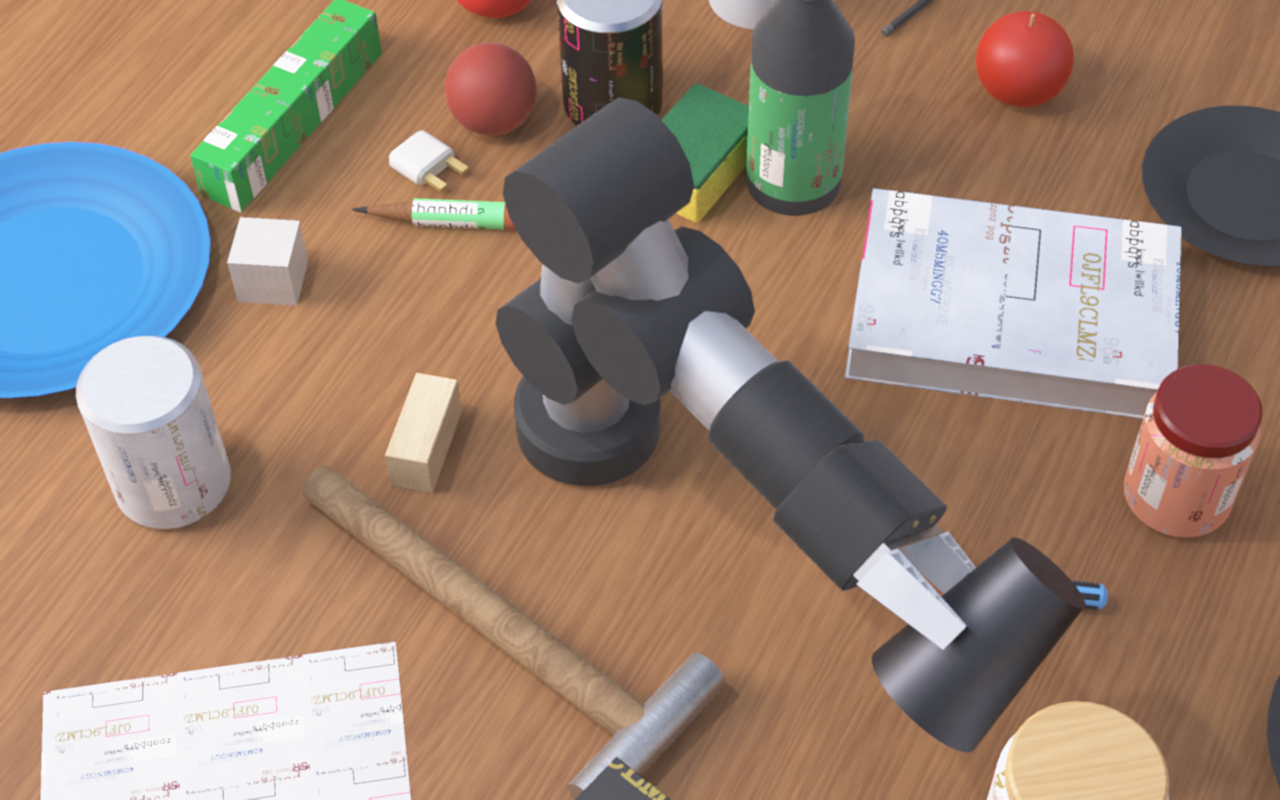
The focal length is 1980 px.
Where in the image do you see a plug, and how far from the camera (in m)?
(425, 160), 1.421 m

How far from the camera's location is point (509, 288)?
1369 millimetres

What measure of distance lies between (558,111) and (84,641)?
52.8 cm

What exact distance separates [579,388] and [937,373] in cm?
26.2

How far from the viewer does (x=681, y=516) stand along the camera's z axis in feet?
4.110

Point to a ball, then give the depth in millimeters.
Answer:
[490,89], 1406 millimeters

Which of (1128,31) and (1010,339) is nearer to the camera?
(1010,339)

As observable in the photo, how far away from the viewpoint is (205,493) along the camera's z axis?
1.238 meters

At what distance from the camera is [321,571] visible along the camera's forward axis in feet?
4.040

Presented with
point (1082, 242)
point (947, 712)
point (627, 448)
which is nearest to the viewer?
point (947, 712)

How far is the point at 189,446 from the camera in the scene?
119.8cm

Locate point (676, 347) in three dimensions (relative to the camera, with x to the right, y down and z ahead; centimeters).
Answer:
(2.0, -2.9, 110.5)

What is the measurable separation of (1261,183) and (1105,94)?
0.446ft

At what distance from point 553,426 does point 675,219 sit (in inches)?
8.84

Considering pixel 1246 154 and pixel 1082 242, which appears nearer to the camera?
pixel 1082 242

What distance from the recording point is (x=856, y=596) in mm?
1216

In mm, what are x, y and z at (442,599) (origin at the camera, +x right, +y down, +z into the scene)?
(-120, 121, 1200)

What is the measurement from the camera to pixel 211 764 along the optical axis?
1152 millimetres

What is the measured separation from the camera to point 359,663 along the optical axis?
1.192 meters
